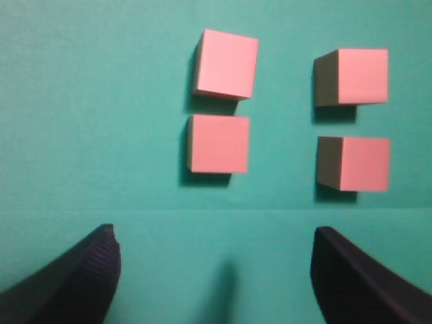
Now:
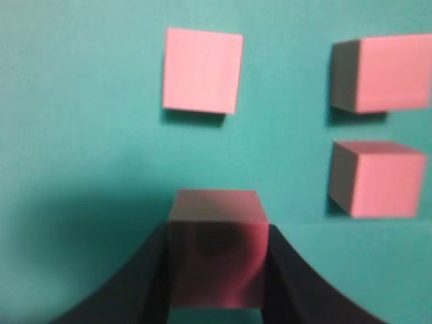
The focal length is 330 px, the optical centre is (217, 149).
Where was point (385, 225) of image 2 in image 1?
[361, 209]
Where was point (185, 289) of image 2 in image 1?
moved
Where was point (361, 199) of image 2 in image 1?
[346, 174]
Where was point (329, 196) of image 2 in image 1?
[317, 183]
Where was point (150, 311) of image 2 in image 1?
on the gripper
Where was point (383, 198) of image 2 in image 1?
[362, 173]
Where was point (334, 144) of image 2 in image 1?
[319, 138]
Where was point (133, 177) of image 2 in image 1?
[153, 163]
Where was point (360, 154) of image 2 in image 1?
[343, 138]
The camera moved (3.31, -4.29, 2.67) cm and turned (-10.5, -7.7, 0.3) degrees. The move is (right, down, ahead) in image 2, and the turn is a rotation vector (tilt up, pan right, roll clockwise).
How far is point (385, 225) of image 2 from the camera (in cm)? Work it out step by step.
Match in image 1: (361, 209)
Lens distortion: small
With the camera's turn undone = (361, 209) rotated by (10.5, 7.7, -0.3) degrees = (415, 149)
Disparity in y = 149 - 225 = -76 px
Pixels from centre = 149 - 149 = 0 px
Depth = (focal length · move down - pixels from centre · move ahead) / disparity = (330 · (-4.29) - 0 · 2.67) / (-76) = (-1415.7 - 0) / (-76) = -1415.7 / (-76) = 18.6 cm
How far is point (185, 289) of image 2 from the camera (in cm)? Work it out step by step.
Match in image 1: it moved, so can't triangulate
Depth by eye ≈ 10.0 cm
